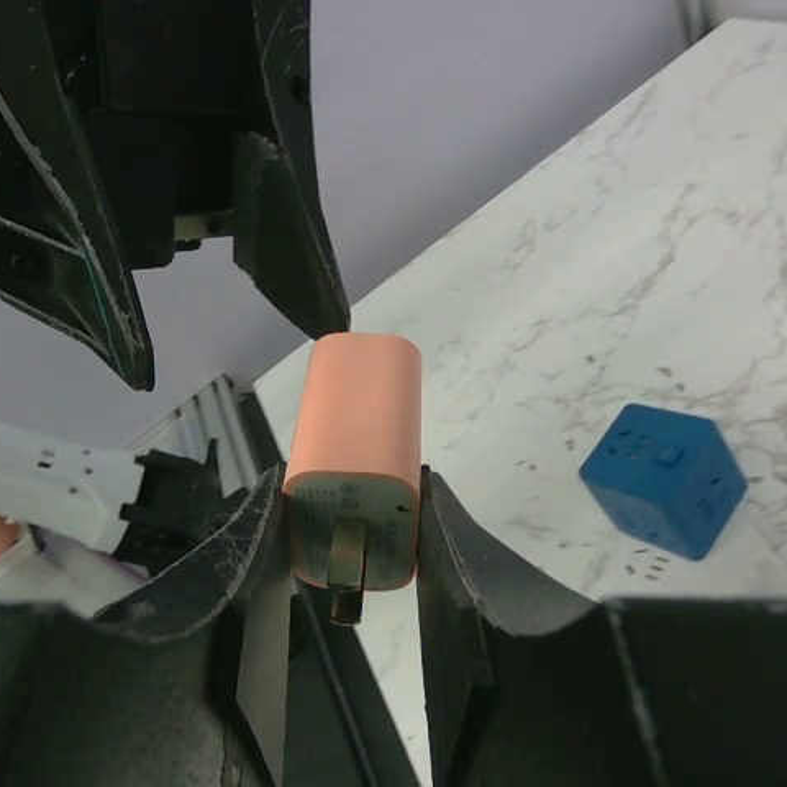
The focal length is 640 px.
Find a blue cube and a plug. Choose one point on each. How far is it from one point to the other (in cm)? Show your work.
Blue cube: pixel (666, 476), depth ≈ 33.8 cm
Plug: pixel (353, 476), depth ≈ 11.9 cm
Offset across the image ≈ 16.4 cm
Depth offset = 33.8 − 11.9 = 21.9 cm
Straight-line distance = √(offset across the image² + depth offset²) = √(16.4² + 21.9²) = 27.4 cm
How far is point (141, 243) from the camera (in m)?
0.201
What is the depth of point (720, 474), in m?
0.349
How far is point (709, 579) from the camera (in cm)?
34.7
